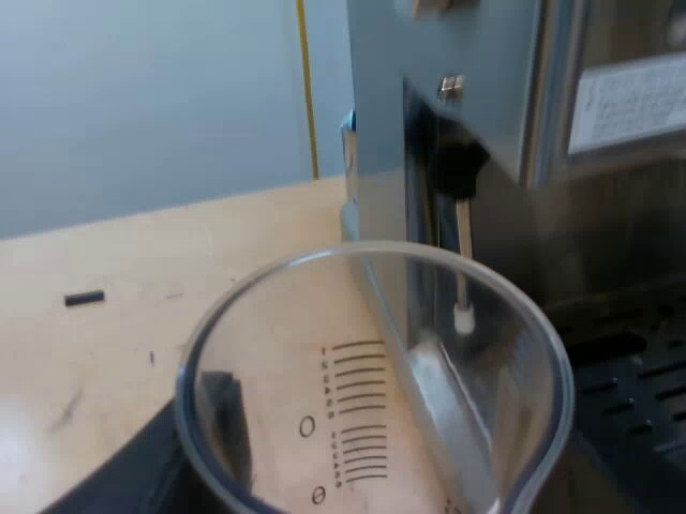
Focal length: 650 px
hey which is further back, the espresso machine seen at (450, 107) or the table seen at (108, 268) The table
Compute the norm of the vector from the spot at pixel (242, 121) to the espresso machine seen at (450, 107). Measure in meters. 0.812m
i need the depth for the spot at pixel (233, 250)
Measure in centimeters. 58.3cm
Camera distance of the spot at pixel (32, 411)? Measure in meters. 0.456m
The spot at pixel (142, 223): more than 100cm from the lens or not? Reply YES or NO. NO
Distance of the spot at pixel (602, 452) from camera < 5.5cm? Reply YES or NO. NO
